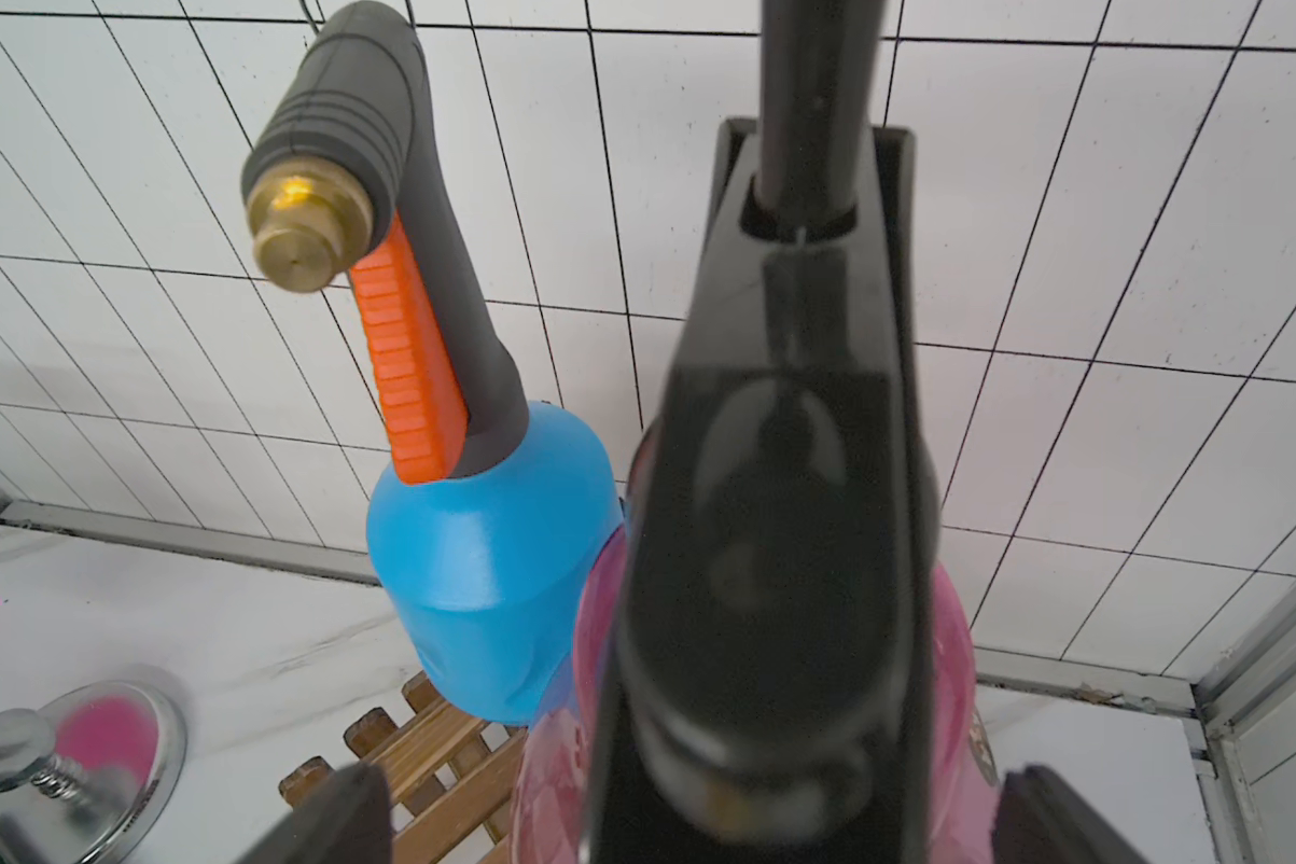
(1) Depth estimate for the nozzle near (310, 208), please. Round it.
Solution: The nozzle near (310, 208) sits about 13 cm away.
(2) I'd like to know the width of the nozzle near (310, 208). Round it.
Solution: I'd estimate 2 cm.
